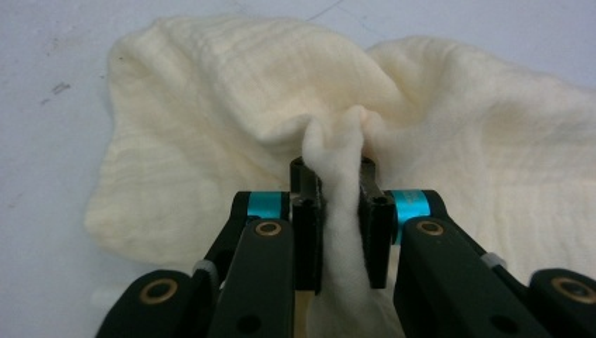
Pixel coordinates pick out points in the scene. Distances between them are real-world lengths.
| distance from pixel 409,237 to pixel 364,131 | 0.049 meters |
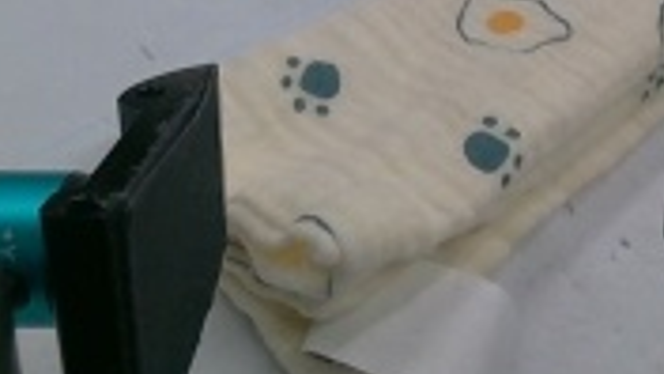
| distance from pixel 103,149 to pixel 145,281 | 0.131 meters |
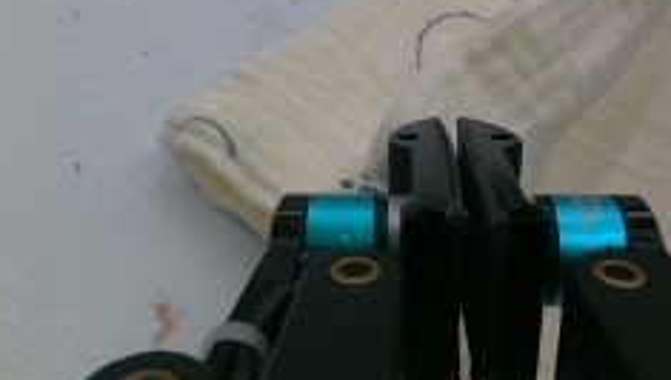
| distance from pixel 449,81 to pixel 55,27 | 0.137 meters |
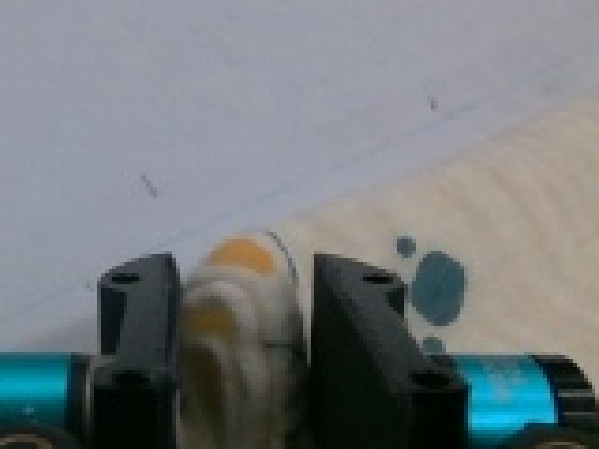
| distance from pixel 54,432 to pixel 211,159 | 0.089 meters |
